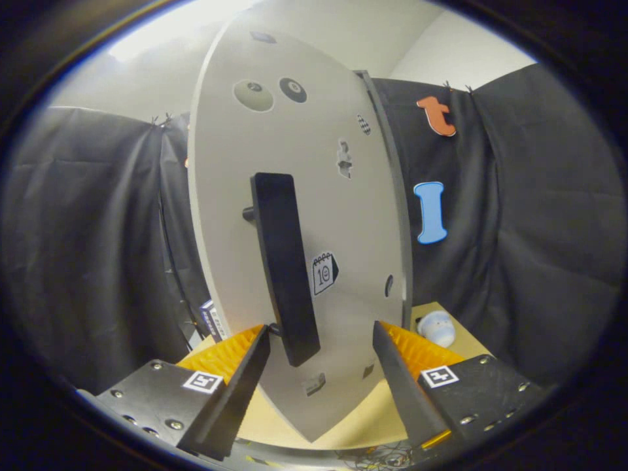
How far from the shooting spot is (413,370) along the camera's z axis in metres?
0.077

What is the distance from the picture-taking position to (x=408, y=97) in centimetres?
68.7

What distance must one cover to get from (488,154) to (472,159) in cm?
11.3

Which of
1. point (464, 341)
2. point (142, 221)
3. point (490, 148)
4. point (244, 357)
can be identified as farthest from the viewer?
point (142, 221)

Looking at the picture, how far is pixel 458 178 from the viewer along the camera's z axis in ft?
2.354

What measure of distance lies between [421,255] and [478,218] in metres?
0.329

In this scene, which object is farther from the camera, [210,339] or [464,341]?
[210,339]

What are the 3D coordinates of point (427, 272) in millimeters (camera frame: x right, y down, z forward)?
(479, 176, 805)

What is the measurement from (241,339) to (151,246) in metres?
1.012

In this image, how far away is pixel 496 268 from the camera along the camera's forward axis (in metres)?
0.716

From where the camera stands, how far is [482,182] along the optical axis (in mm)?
683

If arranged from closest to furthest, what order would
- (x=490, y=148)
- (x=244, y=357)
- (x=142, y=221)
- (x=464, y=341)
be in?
(x=244, y=357) < (x=464, y=341) < (x=490, y=148) < (x=142, y=221)

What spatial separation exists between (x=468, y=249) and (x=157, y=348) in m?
1.589

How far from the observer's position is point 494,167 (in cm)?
65.2

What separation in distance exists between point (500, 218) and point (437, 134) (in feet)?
1.647

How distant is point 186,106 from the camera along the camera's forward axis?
796 millimetres

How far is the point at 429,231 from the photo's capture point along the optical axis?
77.2 centimetres

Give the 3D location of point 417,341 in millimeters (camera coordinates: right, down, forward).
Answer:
(63, 74, 105)

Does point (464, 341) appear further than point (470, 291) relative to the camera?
No

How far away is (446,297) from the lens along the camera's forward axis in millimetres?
811

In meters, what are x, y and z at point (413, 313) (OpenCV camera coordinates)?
(0.432, 0.387, 0.801)

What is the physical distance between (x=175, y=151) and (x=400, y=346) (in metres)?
1.155
